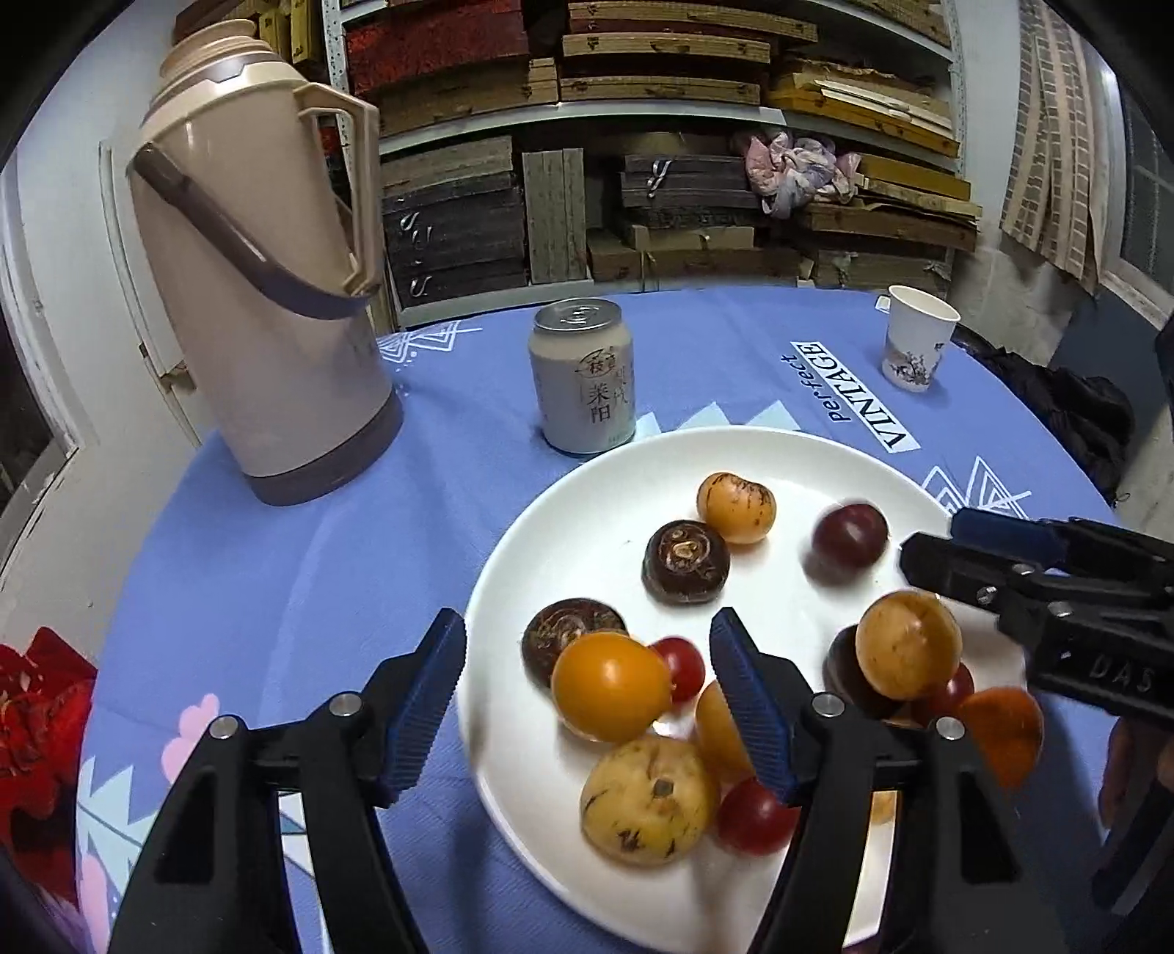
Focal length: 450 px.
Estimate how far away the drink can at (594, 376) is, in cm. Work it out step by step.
Actual span ~ 6.1 cm
Edge pixels: (533, 382), (633, 373)
Apparent span = sqrt((633 - 533)**2 + (382 - 373)**2) = 100 px
Depth = focal length * actual span / apparent span = 450 * 6.1 / 100 = 27.4 cm
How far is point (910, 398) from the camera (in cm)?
32.4
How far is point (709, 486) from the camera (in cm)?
21.0
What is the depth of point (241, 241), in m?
0.16
